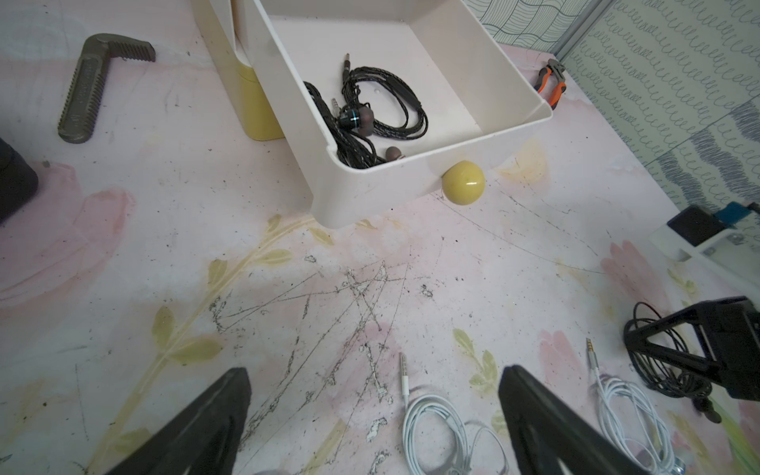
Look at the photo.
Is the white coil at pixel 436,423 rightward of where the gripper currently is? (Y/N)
Y.
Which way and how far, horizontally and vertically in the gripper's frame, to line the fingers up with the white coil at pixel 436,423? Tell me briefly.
Move 47 mm right and 128 mm down.
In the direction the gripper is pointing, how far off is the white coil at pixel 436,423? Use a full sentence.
Along the tool axis, the white coil at pixel 436,423 sits beyond the tool tip by 58 mm.
